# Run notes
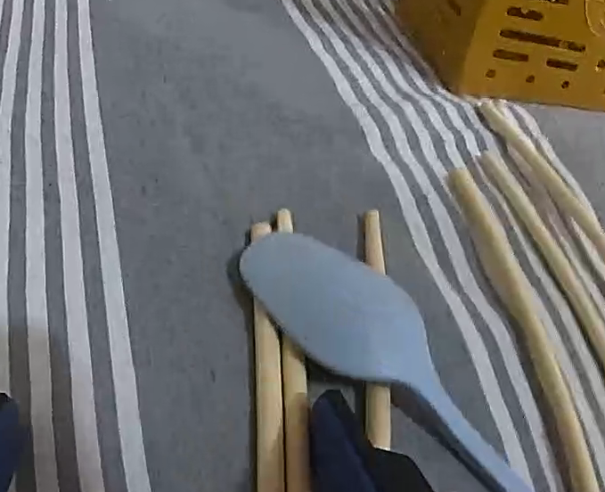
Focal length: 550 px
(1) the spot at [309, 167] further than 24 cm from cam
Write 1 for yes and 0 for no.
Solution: 0
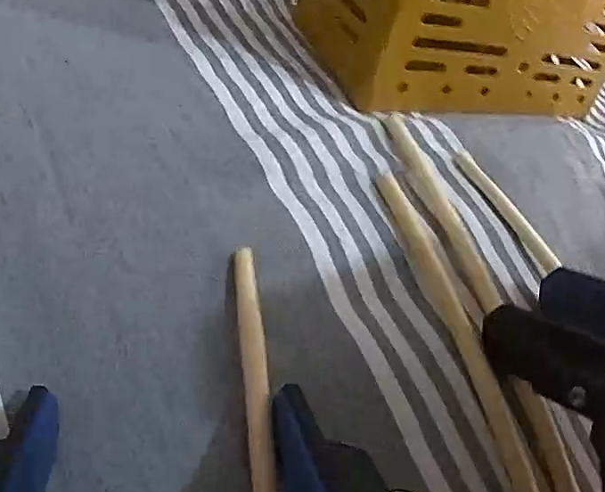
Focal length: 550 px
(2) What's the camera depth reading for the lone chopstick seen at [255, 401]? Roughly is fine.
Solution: about 12 cm
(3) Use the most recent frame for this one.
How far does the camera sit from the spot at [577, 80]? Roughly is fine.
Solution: about 24 cm
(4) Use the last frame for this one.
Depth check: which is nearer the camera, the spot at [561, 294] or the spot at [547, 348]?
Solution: the spot at [547, 348]
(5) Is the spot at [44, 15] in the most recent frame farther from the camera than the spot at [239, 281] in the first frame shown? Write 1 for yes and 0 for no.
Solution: 1
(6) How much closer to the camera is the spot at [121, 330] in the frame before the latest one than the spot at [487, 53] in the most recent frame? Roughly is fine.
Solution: 8 cm
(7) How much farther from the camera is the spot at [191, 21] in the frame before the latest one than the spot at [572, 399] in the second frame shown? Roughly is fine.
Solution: 10 cm
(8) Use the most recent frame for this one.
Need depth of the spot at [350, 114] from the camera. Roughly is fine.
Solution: about 20 cm
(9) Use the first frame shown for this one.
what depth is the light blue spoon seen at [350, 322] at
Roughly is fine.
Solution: about 14 cm
